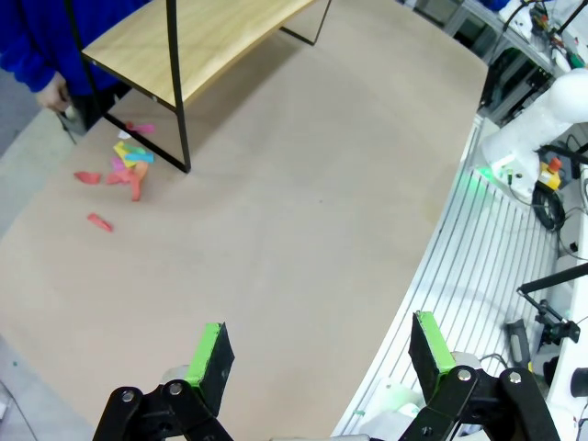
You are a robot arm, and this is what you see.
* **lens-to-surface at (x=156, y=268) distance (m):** 0.444
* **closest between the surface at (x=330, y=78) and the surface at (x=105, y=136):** surface at (x=105, y=136)
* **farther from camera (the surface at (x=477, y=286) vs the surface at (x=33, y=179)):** surface at (x=33, y=179)
